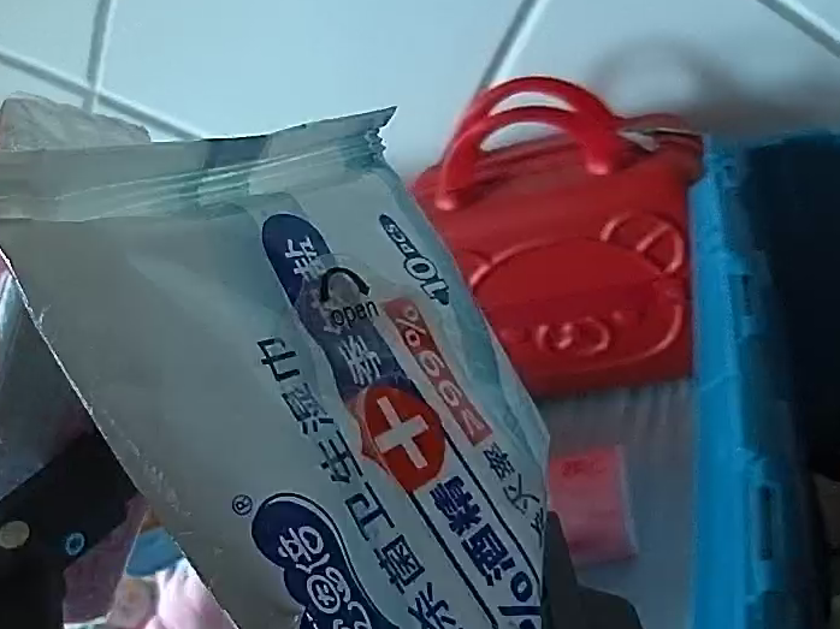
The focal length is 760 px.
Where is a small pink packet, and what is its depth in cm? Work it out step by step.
Position in the image: (595, 499)
Opposite edges: (584, 450), (597, 564)
Apparent size = sqrt((597 - 584)**2 + (564 - 450)**2) = 115 px
Physical size ~ 9.4 cm
Depth = focal length * physical size / apparent size = 760 * 9.4 / 115 = 62.1 cm
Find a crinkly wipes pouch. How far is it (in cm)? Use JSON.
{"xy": [342, 469], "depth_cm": 8.7}
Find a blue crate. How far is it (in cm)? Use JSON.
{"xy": [727, 481], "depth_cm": 24.6}
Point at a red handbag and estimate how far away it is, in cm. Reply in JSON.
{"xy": [571, 265], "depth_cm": 61.5}
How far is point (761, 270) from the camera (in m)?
0.350
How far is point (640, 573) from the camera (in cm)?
56.3
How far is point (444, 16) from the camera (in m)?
0.656
